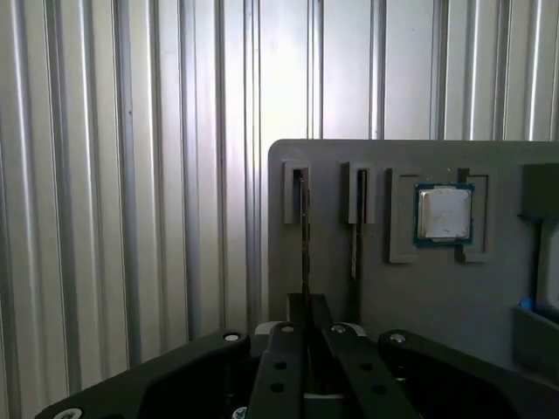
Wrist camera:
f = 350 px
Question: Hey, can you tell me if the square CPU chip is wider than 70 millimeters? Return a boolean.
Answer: False

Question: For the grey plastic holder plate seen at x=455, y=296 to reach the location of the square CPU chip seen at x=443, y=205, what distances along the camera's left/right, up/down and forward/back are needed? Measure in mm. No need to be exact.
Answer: left: 16, up: 58, back: 17

